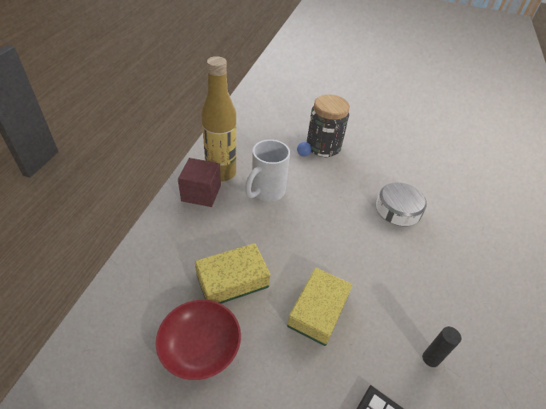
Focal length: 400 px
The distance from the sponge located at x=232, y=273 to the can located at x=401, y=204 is 0.330 m.
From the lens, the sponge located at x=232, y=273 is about 0.589 m away.
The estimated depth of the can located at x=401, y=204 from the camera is 0.713 m.
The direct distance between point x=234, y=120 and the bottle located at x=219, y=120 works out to 0.030 m.
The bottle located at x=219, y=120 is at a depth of 0.672 m.
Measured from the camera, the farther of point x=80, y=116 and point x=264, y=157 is point x=80, y=116.
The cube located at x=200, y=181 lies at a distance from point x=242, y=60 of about 2.343 m.
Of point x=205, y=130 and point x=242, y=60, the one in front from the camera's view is point x=205, y=130.
